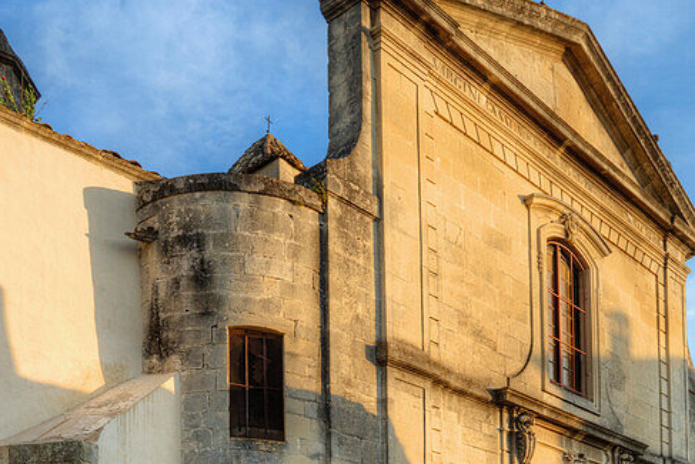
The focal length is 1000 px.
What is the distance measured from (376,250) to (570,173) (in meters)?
4.88

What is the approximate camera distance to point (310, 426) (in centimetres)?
902

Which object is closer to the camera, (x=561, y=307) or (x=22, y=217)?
(x=22, y=217)

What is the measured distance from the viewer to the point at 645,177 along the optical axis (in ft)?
52.7

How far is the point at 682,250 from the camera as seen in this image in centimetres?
1681

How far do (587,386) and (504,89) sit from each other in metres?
4.16

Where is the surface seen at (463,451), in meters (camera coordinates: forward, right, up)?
(10.72, 1.27, -2.41)

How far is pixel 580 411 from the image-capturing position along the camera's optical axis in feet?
42.5

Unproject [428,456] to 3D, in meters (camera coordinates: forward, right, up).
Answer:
(10.13, 0.85, -2.32)

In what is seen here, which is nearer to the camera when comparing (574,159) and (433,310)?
(433,310)

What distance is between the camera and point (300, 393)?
9047mm

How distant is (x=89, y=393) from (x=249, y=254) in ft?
6.21

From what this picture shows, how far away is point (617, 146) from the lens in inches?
611

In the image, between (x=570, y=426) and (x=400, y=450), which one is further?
(x=570, y=426)

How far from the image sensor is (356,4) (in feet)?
35.5

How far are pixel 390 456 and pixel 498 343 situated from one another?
2652 millimetres

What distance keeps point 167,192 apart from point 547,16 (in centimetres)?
661

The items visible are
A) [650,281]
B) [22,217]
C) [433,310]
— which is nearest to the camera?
[22,217]

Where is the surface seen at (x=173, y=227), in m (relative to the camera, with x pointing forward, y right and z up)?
(9.25, -1.61, 0.03)

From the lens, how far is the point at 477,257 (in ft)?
38.4

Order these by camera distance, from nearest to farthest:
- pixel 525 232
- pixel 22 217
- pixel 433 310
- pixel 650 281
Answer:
pixel 22 217 → pixel 433 310 → pixel 525 232 → pixel 650 281

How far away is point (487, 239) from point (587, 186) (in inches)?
125

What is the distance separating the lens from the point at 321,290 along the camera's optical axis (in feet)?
31.2
